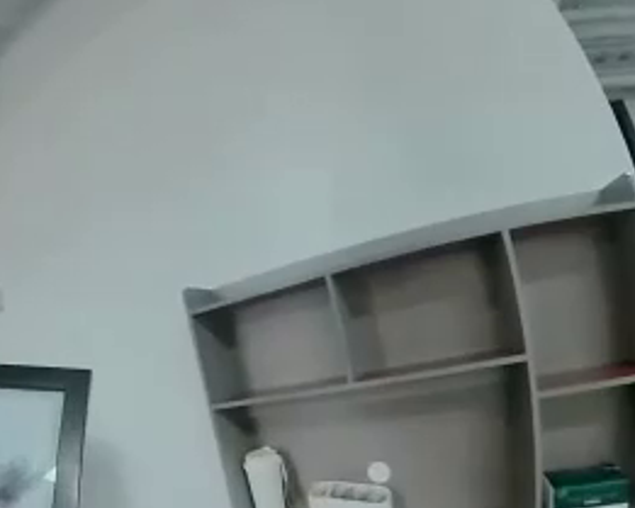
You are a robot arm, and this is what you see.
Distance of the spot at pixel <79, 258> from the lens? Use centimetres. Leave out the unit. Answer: 105
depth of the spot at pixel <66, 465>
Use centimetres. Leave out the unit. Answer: 15
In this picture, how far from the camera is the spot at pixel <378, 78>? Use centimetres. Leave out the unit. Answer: 88
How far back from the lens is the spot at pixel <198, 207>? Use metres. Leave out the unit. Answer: 0.95
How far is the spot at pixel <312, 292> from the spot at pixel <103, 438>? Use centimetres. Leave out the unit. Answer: 83
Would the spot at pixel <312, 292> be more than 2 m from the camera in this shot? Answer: no
